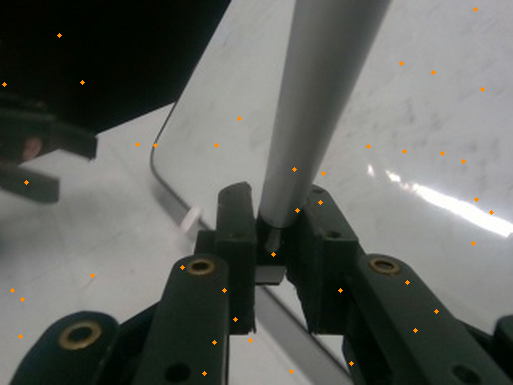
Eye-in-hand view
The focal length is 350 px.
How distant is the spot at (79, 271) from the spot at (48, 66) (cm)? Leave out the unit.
33.5

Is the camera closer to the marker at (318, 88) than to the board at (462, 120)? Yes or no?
Yes.

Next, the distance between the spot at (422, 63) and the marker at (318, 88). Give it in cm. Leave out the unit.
15.9

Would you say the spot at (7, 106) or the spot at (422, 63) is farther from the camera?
spot at (7, 106)

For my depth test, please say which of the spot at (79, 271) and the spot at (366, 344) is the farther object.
spot at (79, 271)

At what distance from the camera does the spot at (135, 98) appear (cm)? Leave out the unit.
52.3

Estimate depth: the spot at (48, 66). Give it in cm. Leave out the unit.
47.0

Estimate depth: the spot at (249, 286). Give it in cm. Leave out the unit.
7.8

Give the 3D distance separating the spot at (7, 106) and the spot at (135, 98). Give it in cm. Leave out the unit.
25.6

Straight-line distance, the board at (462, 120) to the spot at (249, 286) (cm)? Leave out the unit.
13.6

